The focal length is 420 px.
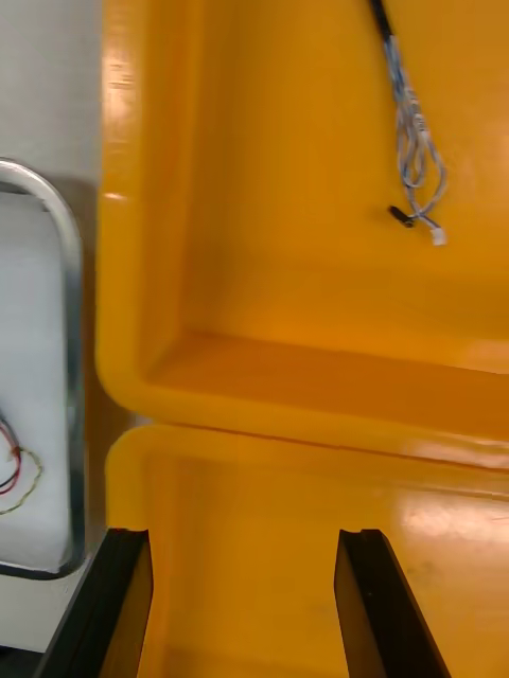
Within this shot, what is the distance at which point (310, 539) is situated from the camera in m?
0.278

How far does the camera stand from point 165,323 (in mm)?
214

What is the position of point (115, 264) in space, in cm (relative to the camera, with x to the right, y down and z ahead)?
(-5.0, -2.8, 16.0)

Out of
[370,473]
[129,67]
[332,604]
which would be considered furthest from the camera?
[332,604]

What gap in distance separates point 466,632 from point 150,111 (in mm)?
379

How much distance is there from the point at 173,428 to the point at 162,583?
17.7cm

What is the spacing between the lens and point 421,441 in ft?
0.577

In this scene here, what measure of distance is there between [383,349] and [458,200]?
0.271 feet

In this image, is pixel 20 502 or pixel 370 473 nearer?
pixel 370 473

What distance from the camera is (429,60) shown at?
0.183m

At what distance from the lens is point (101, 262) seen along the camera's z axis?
16.0cm

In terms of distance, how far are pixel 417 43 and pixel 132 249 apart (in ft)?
0.504

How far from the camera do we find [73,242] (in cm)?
19.3

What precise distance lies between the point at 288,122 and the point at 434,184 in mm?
76

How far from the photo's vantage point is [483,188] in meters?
0.198

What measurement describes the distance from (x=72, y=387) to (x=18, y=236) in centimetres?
8.5

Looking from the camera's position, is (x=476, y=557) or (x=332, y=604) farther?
(x=332, y=604)

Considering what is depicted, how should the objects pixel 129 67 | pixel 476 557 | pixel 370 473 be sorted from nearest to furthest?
pixel 129 67, pixel 370 473, pixel 476 557

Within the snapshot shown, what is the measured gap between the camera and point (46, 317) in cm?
23.3

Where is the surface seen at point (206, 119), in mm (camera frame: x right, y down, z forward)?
(-19, -105, 198)

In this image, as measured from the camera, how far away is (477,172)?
7.71 inches

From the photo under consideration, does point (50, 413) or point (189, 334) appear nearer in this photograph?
point (189, 334)

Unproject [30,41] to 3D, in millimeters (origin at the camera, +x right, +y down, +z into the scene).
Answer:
(-101, -140, 195)
